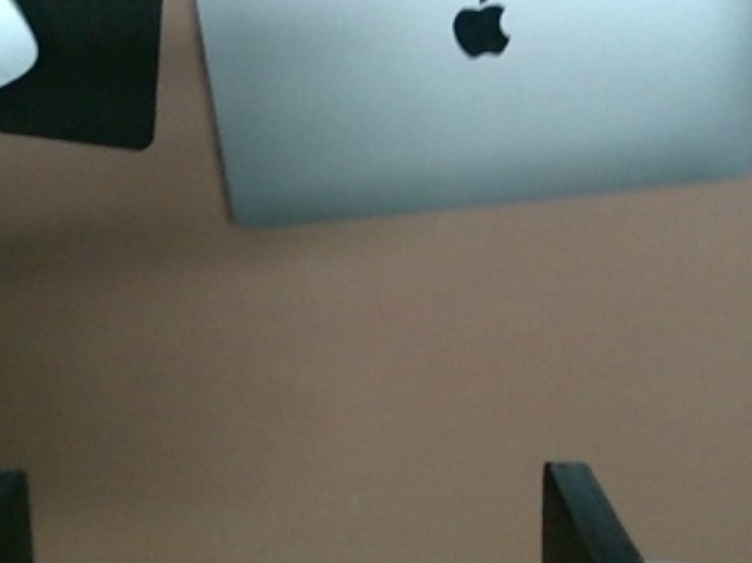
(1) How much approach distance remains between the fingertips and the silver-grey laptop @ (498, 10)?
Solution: 324 mm
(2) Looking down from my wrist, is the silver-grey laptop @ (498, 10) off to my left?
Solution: No
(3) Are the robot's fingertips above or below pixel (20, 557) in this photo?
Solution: Above
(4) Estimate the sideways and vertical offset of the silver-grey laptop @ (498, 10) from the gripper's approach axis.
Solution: Right 93 mm, up 114 mm
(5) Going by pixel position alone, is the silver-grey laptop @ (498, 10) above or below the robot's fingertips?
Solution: Above
